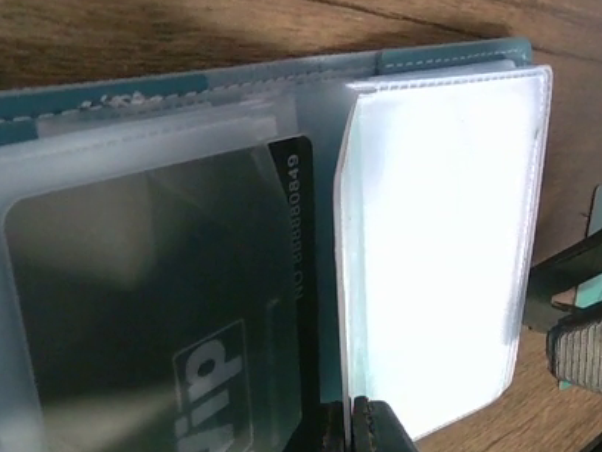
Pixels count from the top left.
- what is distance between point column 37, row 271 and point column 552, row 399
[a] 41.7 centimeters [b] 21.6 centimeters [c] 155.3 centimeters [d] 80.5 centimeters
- [b] 21.6 centimeters
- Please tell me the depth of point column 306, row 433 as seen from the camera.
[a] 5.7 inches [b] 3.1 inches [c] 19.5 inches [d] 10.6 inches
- [b] 3.1 inches
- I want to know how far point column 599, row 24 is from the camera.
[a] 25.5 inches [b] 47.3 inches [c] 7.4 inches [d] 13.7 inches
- [c] 7.4 inches
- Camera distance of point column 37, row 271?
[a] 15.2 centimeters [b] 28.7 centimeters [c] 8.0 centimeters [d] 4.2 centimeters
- [c] 8.0 centimeters
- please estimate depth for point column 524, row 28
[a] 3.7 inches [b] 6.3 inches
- [b] 6.3 inches
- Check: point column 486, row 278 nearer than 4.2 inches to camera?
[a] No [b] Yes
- [a] No
